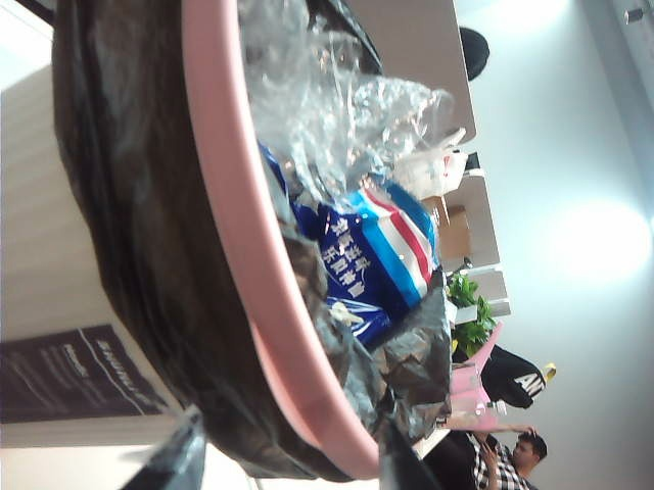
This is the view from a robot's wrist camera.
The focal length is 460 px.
What is the current distance between the fingertips and the black garbage bag at x=121, y=107? (in inches)
=> 3.7 inches.
